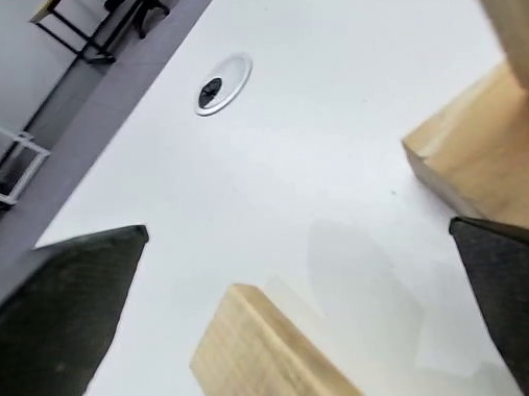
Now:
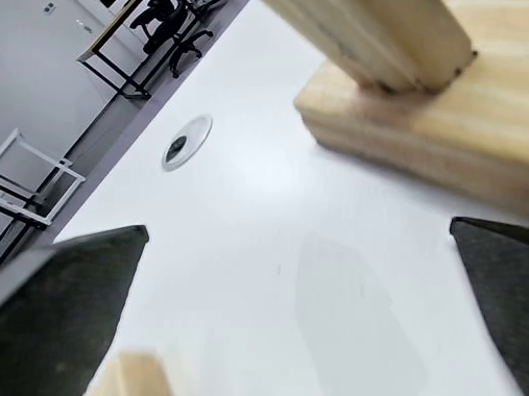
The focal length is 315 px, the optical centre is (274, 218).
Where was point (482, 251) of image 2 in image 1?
on the gripper
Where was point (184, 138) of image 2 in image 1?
[218, 80]
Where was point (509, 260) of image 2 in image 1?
on the gripper
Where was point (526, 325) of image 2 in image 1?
on the gripper
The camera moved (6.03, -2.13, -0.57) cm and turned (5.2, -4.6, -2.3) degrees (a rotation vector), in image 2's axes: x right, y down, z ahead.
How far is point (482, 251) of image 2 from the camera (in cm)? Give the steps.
Match in image 1: it moves with the camera, so can't triangulate
Depth ≈ 7.3 cm
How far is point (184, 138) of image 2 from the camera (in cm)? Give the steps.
Match in image 1: (218, 80)
Lens distortion: small
With the camera's turn undone = (218, 80) rotated by (-5.2, 4.6, 2.3) degrees = (250, 113)
Parallax in x = 250 - 184 = 66 px
Pixels from centre = 250 - 274 = -24 px
Depth = (focal length × move right - pixels from centre × move ahead) / parallax = (315 × 6.03 - (-24) × (-0.57)) / 66 = (1899.45 - 13.68) / 66 = 1885.77 / 66 = 28.6 cm
